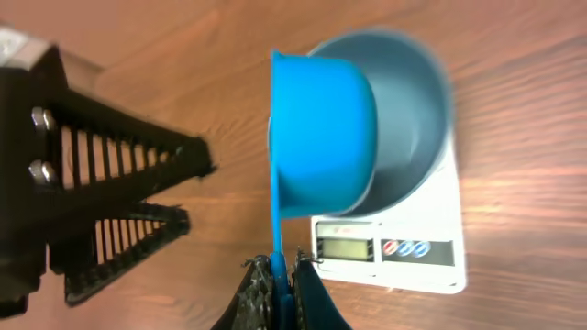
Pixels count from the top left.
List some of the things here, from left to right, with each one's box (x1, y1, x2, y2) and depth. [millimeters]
- gray bowl: [309, 30, 453, 217]; 288 mm
- white digital kitchen scale: [312, 142, 467, 293]; 286 mm

